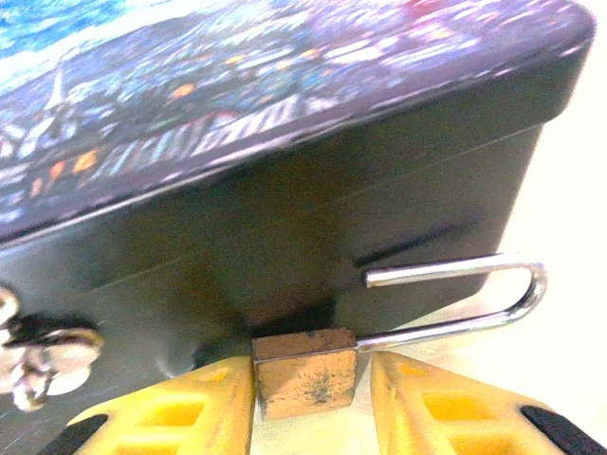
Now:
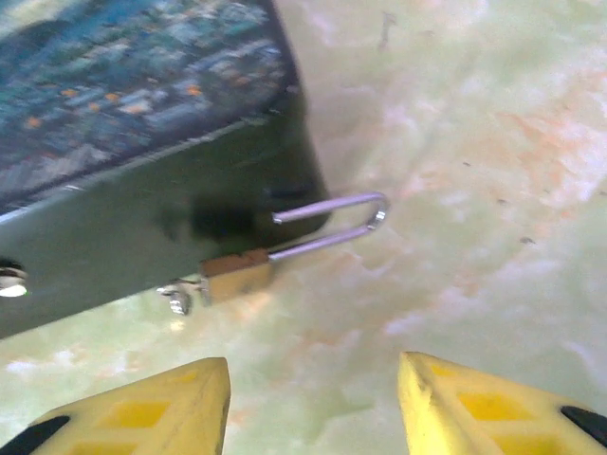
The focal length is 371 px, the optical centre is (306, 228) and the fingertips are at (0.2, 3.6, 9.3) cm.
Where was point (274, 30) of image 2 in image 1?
out of view
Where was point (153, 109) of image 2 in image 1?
[387, 56]
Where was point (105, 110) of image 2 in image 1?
[306, 66]
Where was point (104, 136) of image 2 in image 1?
[321, 86]
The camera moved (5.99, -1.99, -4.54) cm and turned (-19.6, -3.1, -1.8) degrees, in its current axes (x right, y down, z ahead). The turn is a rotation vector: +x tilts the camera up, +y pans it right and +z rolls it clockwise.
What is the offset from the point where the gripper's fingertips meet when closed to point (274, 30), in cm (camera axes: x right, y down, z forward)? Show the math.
Match in image 1: out of view, so can't triangulate
Depth by eye: about 9.8 cm
Right of the camera = (x - centre x) * depth / focal length = (274 - 306) * 9.8 / 371 = -0.8 cm
Down from the camera = (y - centre y) * depth / focal length = (30 - 228) * 9.8 / 371 = -5.2 cm
From the fingertips = (right, down, depth) - fingertips = (-0.8, -5.2, 9.8) - (0.2, 3.6, 9.3) = (-1.0, -8.8, 0.5) cm
If I closed now, would that point be between the fingertips? no
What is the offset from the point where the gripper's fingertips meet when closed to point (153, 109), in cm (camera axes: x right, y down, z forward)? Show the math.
Match in image 1: (387, 56)
Lens distortion: small
With the camera's turn undone = (387, 56) rotated by (19.6, 3.1, 1.8) degrees = (443, -137)
Disparity in x = 443 - 153 = 290 px
Pixels from centre = 443 - 306 = 137 px
Depth = (focal length * move right - pixels from centre * move ahead) / disparity = (371 * 5.99 - 137 * (-4.54)) / 290 = (2222.29 - (-621.98)) / 290 = 2844.27 / 290 = 9.8 cm
Right of the camera = (x - centre x) * depth / focal length = (153 - 306) * 9.8 / 371 = -4.0 cm
Down from the camera = (y - centre y) * depth / focal length = (109 - 228) * 9.8 / 371 = -3.1 cm
From the fingertips = (right, down, depth) - fingertips = (-4.0, -3.1, 9.8) - (0.2, 3.6, 9.3) = (-4.2, -6.7, 0.5) cm
If I closed now, would that point be between the fingertips? no
